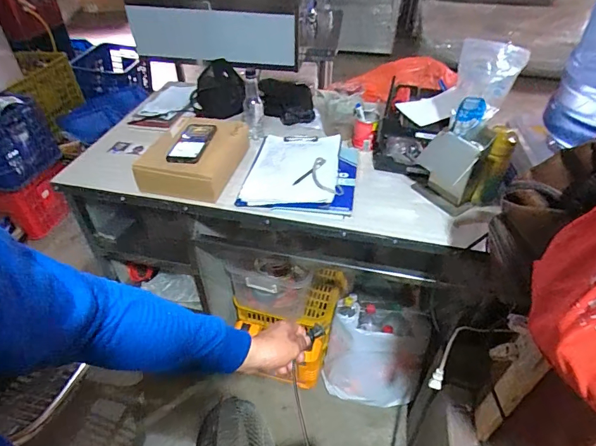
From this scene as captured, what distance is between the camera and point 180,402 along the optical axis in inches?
54.86

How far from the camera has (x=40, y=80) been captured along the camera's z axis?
2.006 meters

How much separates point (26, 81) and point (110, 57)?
1.763 ft

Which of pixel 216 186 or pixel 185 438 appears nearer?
pixel 216 186

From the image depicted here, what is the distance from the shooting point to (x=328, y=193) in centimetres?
92.3

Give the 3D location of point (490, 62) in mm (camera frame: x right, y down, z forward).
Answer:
(385, -323, 799)

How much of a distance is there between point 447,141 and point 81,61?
78.65 inches

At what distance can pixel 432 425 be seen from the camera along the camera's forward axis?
46.16 inches

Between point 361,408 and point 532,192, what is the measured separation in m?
1.133

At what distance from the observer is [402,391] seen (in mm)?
1354

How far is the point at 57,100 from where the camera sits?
2.058 metres

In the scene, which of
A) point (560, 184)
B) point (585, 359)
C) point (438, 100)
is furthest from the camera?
point (438, 100)

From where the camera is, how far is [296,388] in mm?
1391

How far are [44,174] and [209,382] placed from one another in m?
1.235

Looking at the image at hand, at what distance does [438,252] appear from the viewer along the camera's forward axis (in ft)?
2.927

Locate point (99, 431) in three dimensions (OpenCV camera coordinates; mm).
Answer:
(-674, 707, 1349)

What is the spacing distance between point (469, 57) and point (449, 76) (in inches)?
30.88

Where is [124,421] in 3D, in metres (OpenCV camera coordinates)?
(-0.597, 0.684, 1.368)

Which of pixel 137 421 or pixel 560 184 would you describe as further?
pixel 137 421

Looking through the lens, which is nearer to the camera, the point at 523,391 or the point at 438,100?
the point at 523,391

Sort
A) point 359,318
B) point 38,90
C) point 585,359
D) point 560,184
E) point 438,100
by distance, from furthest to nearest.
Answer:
point 38,90 > point 359,318 > point 438,100 > point 560,184 > point 585,359

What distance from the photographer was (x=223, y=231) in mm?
1015

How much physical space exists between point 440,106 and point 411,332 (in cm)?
78.3
